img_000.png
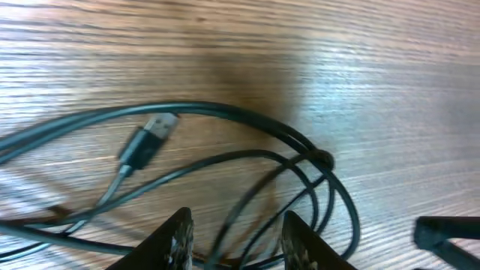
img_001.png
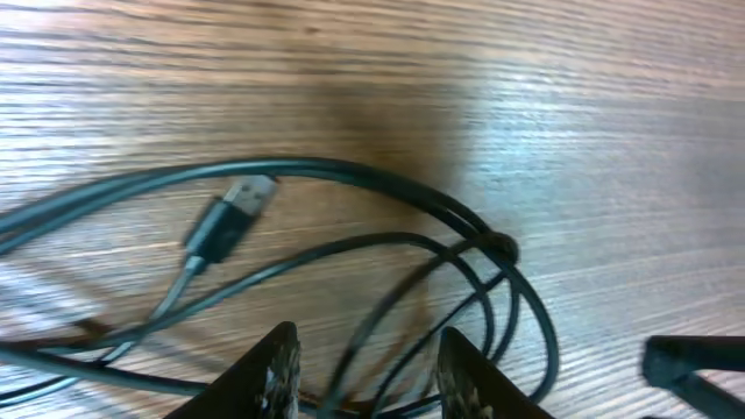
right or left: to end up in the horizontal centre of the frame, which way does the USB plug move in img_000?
right
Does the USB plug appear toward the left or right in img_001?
left
